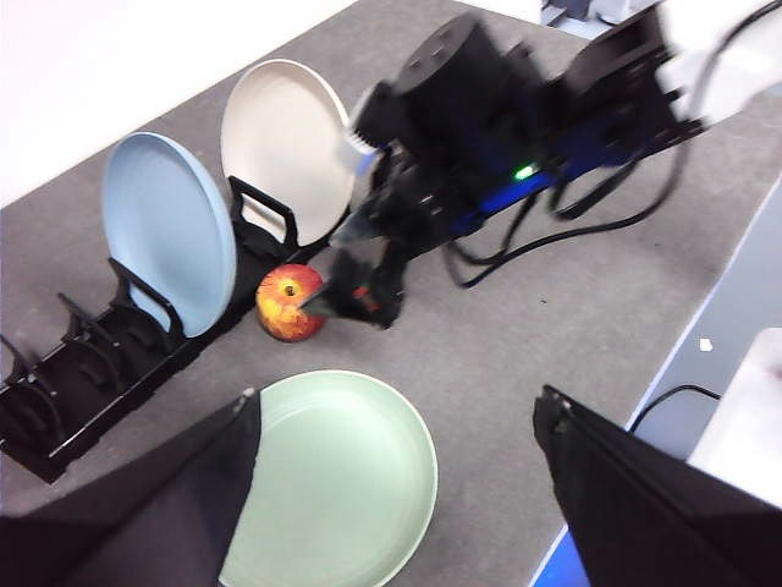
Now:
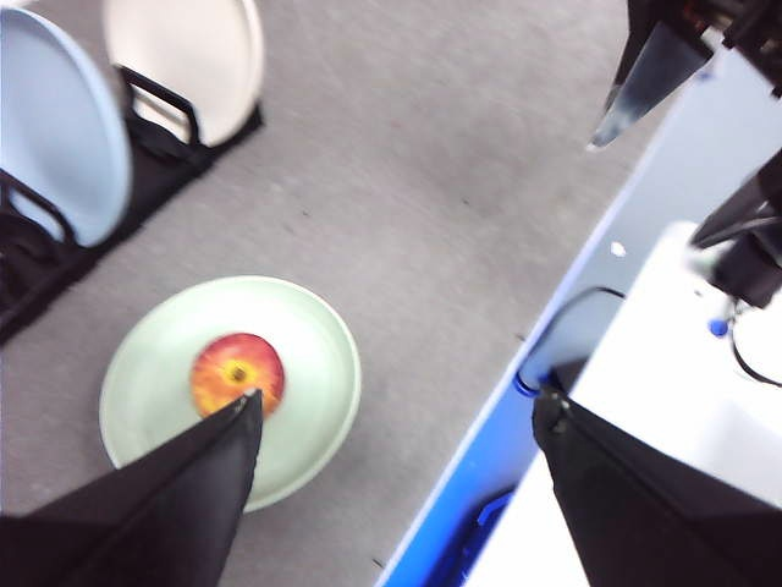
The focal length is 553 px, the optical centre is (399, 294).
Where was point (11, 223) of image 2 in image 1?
[127, 314]
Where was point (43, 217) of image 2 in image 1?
[155, 309]
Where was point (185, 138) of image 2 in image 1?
[282, 239]
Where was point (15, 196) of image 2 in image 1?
[133, 290]
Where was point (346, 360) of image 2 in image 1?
[424, 459]
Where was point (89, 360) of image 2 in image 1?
hidden
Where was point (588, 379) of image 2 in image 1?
hidden
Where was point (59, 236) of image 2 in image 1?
[168, 327]
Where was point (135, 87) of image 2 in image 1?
[242, 194]
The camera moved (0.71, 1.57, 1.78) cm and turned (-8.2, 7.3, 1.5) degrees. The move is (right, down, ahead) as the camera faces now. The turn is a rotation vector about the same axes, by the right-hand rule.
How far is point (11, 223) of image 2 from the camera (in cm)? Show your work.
In image 1: (127, 314)
Lens distortion: small
Corrected for the turn = (127, 314) rotated by (8.2, -7.3, -1.5) degrees = (31, 242)
Shift in x = 31 - 11 = 20 px
Pixels from centre = 31 - 399 = -368 px
Depth = (focal length * move right - pixels from centre * move ahead) / shift = (553 * 0.71 - (-368) * 1.78) / 20 = (392.63 - (-655.04)) / 20 = 1047.67 / 20 = 52.4 cm
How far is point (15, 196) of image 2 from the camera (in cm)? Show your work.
In image 1: (133, 290)
Lens distortion: small
Corrected for the turn = (133, 290) rotated by (8.2, -7.3, -1.5) degrees = (35, 215)
Shift in x = 35 - 15 = 20 px
Pixels from centre = 35 - 399 = -364 px
Depth = (focal length * move right - pixels from centre * move ahead) / shift = (553 * 0.71 - (-364) * 1.78) / 20 = (392.63 - (-647.92)) / 20 = 1040.55 / 20 = 52.0 cm
